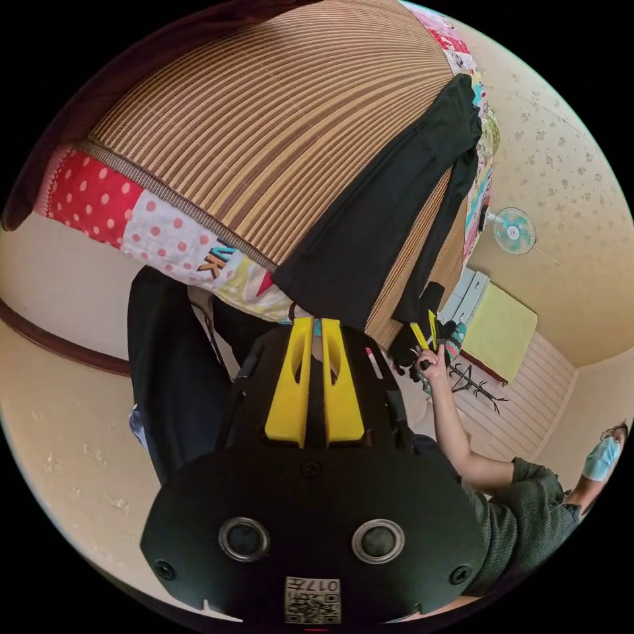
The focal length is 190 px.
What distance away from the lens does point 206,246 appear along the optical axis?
152mm

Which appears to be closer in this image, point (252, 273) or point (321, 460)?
point (321, 460)

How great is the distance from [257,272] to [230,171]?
0.11m

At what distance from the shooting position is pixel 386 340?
0.65 m

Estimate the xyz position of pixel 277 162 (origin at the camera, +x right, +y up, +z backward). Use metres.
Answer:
(-0.043, 0.163, -0.143)

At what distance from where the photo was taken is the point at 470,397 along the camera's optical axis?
1.85 metres

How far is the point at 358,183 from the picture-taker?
204 millimetres

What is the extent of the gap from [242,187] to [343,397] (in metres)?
0.19

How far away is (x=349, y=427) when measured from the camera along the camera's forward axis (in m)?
0.06

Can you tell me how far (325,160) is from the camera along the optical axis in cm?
16.8

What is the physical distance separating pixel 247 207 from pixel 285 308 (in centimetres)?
14.7

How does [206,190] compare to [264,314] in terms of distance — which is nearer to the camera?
[206,190]

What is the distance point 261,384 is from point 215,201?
0.16 m

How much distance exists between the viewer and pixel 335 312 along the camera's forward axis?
1.012ft

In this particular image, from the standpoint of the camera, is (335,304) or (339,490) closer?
(339,490)

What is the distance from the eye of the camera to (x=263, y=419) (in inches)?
2.53

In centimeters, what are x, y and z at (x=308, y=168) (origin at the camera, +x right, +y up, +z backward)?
(-1.3, 17.3, -16.4)
